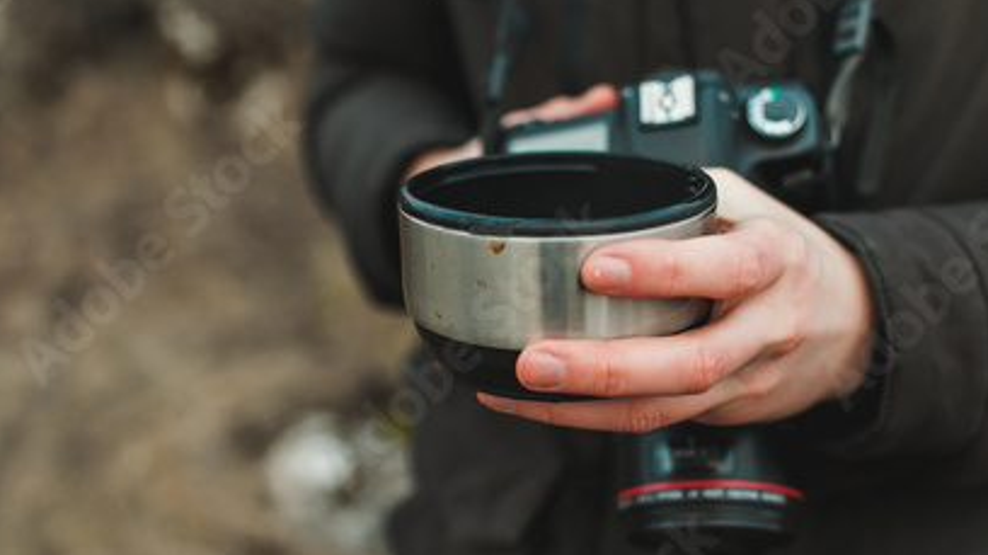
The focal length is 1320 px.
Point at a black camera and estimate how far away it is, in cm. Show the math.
Position in the image: (773, 163)
Edges: (701, 71), (720, 546)
Size in pixels = √((720 - 701)² + (546 - 71)²) = 475 px
Physical size ≈ 18.1 cm
Depth = focal length × physical size / size in pixels = 1320 × 18.1 / 475 = 50.3 cm
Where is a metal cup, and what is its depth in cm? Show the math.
Position in the image: (538, 250)
Edges: (405, 287), (715, 204)
Size in pixels = √((715 - 405)² + (287 - 204)²) = 321 px
Physical size ≈ 10.1 cm
Depth = focal length × physical size / size in pixels = 1320 × 10.1 / 321 = 41.5 cm
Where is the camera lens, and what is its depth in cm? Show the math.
Position in the image: (705, 485)
Edges: (618, 471), (800, 502)
Size in pixels = √((800 - 618)² + (502 - 471)²) = 185 px
Physical size ≈ 7.0 cm
Depth = focal length × physical size / size in pixels = 1320 × 7.0 / 185 = 49.9 cm
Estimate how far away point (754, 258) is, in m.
0.411
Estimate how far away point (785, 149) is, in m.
0.504
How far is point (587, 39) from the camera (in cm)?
57.3
